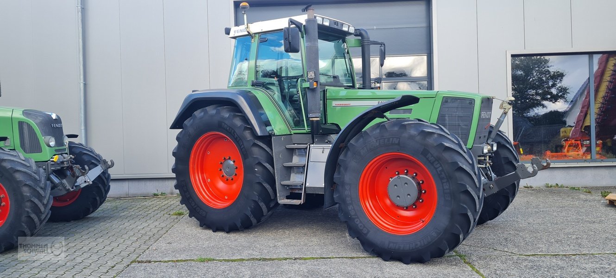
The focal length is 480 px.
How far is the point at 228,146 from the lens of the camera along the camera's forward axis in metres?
5.97

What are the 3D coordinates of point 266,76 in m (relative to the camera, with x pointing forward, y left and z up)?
(6.09, 0.53, 0.79)

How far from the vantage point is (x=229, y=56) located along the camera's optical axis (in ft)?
29.4

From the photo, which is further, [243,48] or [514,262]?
[243,48]

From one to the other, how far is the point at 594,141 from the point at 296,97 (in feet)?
20.8

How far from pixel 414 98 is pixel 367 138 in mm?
579

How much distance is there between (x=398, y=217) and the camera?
4.53m

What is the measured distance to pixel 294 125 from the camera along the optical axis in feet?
19.4

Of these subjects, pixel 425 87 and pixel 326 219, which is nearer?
pixel 326 219

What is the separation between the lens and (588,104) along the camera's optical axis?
9.00 meters

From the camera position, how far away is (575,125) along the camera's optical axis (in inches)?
357

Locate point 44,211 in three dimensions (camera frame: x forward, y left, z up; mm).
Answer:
(5145, 2796, -767)

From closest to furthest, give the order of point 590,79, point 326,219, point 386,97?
1. point 386,97
2. point 326,219
3. point 590,79

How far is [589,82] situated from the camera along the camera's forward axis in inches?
353

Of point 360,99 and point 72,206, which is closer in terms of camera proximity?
point 360,99

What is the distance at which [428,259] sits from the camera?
4.16m

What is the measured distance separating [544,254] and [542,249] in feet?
0.68

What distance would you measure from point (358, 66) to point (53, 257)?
4.58 meters

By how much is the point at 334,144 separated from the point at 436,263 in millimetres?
1455

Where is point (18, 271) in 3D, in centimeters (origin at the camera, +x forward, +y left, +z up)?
(435, 260, -118)

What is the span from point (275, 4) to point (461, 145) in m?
5.93

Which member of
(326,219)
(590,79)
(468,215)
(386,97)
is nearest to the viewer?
(468,215)

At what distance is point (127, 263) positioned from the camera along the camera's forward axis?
14.7ft
